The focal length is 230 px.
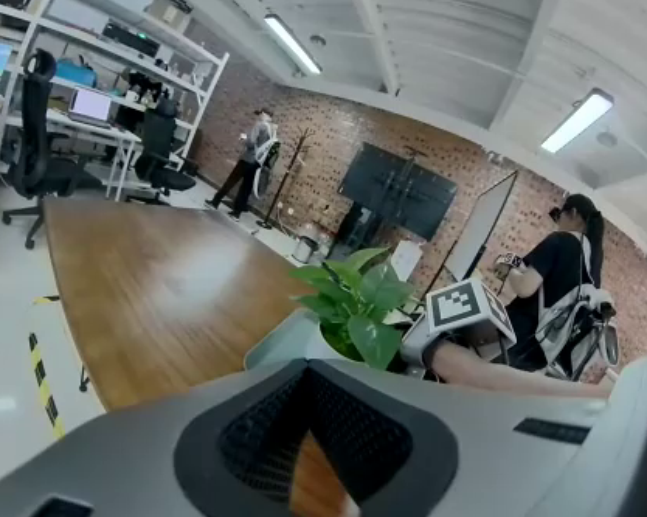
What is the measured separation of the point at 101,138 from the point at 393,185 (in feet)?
10.13

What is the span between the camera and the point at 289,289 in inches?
23.58

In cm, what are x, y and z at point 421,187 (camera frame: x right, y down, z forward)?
(107.4, -76.5, 239.7)

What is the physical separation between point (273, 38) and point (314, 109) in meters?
1.38

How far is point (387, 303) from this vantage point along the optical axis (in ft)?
1.05

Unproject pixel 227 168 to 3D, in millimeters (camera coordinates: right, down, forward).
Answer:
(-1978, -1847, 4378)

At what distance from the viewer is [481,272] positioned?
9.385 ft

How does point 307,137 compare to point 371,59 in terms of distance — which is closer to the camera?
point 371,59

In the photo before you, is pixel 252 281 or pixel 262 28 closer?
pixel 252 281

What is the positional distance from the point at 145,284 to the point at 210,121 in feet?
18.79

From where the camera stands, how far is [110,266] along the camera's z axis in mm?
319

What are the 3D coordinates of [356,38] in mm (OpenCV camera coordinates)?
(474, -2855, 2309)

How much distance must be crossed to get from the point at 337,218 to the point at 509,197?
7.817 feet

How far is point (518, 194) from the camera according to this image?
2.60 m

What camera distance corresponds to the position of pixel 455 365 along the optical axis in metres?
0.22

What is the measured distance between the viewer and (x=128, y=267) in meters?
0.35

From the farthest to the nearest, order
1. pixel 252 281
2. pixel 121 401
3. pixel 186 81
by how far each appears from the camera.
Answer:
pixel 186 81 → pixel 252 281 → pixel 121 401

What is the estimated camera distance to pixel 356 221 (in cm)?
306.3

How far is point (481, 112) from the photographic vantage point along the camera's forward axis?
2712mm

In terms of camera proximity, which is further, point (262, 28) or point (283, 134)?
point (283, 134)

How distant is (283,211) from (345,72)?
271.3cm

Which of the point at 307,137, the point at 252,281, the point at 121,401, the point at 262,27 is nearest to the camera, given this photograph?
the point at 121,401

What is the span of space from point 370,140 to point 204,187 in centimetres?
322.3
